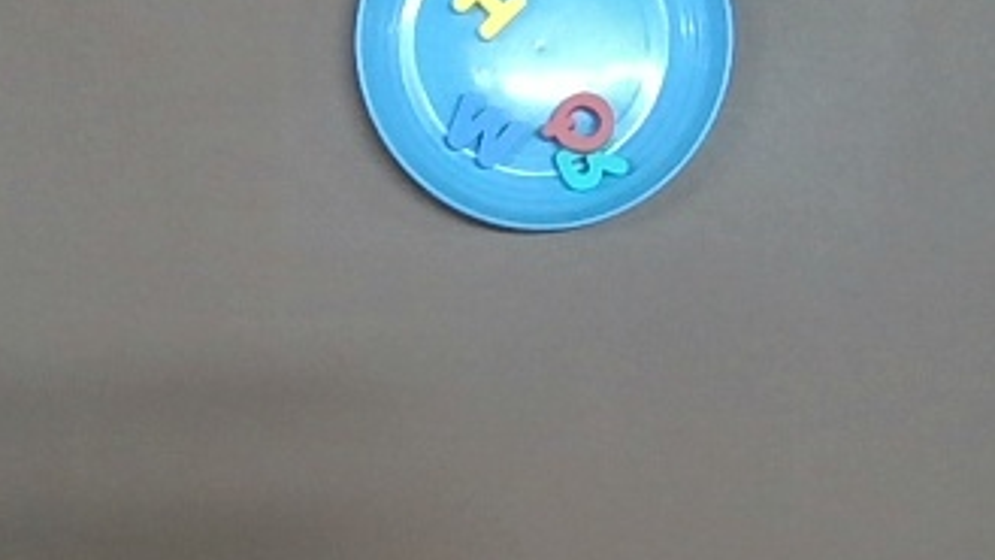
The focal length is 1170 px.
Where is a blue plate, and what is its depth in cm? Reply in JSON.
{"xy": [545, 4], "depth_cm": 62.9}
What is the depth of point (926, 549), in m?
0.657
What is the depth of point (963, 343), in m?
0.646
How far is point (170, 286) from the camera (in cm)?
65.3
